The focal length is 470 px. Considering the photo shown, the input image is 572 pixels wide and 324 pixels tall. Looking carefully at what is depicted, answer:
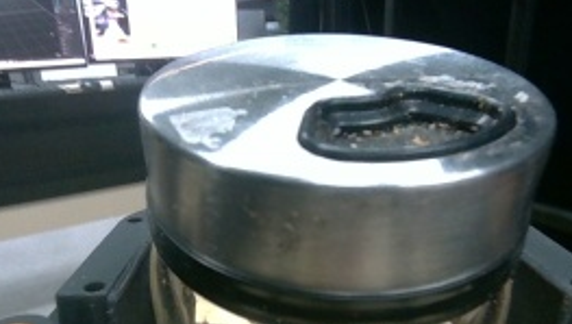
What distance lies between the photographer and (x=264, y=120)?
0.062 m

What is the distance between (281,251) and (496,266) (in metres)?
0.029

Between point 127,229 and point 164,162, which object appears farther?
point 127,229

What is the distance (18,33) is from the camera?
1.645m

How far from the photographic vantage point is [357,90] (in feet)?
0.226

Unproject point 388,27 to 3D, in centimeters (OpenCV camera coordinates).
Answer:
(27.9, -36.6, 132.9)

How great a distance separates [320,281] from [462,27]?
1312 mm

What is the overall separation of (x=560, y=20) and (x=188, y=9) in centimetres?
131.2

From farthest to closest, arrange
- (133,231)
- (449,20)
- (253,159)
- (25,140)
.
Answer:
(449,20) > (25,140) > (133,231) > (253,159)

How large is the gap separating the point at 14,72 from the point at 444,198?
1.892 meters

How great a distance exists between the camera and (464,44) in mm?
1243

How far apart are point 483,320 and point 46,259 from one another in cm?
220.0

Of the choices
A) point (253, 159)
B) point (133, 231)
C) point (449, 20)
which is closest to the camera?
point (253, 159)

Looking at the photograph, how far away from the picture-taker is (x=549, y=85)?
3.426ft

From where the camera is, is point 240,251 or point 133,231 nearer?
point 240,251

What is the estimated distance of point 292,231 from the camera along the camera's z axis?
0.174 feet

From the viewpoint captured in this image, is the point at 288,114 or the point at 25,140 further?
the point at 25,140

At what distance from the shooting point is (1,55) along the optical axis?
1617mm

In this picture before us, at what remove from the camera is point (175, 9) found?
1.855 m

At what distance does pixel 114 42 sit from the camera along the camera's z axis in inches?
70.96

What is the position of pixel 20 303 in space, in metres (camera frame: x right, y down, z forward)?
(-0.947, 0.505, 1.619)

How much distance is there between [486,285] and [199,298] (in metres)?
0.038

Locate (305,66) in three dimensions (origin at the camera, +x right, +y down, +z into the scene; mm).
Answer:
(3, -15, 77)
